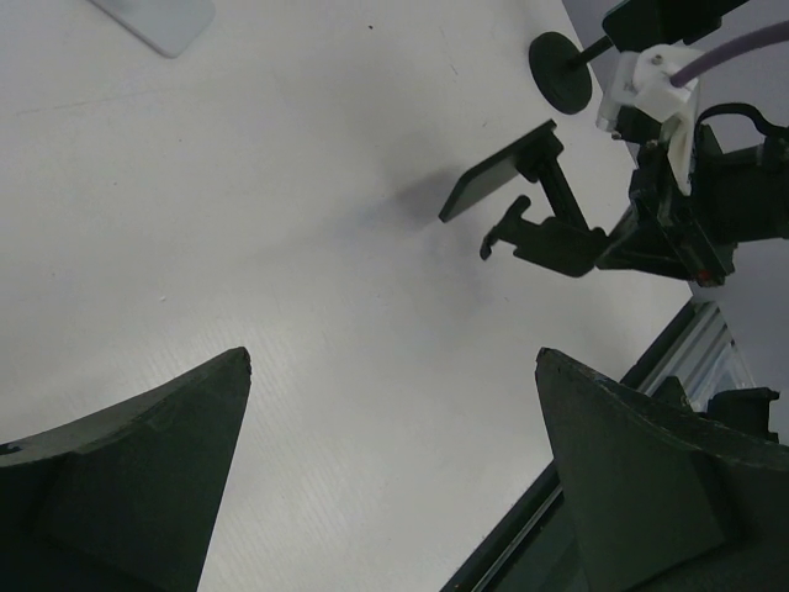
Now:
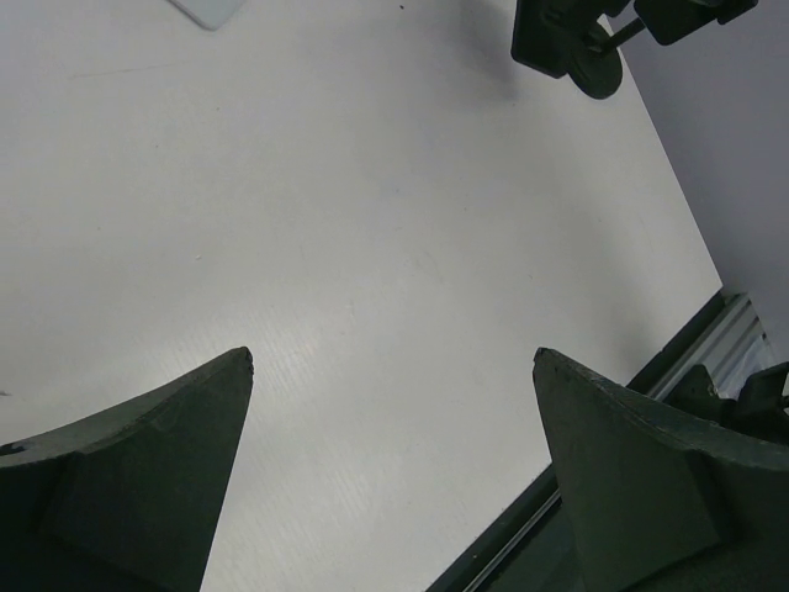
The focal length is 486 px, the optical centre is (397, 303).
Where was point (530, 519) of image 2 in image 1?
[511, 545]
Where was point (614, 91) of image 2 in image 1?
[585, 107]
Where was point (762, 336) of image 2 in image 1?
[730, 343]
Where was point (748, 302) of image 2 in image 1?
[717, 310]
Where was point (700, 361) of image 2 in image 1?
[673, 373]
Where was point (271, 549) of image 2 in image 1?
out of view
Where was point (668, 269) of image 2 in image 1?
[641, 282]
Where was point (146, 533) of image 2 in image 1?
on the gripper
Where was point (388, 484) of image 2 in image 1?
[367, 521]
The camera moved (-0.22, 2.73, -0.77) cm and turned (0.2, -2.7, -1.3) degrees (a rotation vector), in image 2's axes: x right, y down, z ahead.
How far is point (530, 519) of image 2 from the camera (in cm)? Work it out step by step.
In image 1: (511, 545)
Lens distortion: small
Corrected for the turn = (511, 545) rotated by (-0.2, 2.7, 1.3) degrees = (530, 553)
Disparity in y = 553 - 519 = 34 px
Pixels from centre = 553 - 303 = 250 px
Depth = (focal length * move down - pixels from centre * move ahead) / disparity = (486 * 2.73 - 250 * (-0.77)) / 34 = (1326.78 - (-192.5)) / 34 = 1519.28 / 34 = 44.7 cm
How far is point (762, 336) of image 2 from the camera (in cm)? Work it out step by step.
In image 1: (730, 343)
Lens distortion: small
Corrected for the turn = (730, 343) rotated by (-0.2, 2.7, 1.3) degrees = (764, 354)
Disparity in y = 354 - 336 = 18 px
Pixels from centre = 354 - 303 = 51 px
Depth = (focal length * move down - pixels from centre * move ahead) / disparity = (486 * 2.73 - 51 * (-0.77)) / 18 = (1326.78 - (-39.27)) / 18 = 1366.05 / 18 = 75.9 cm
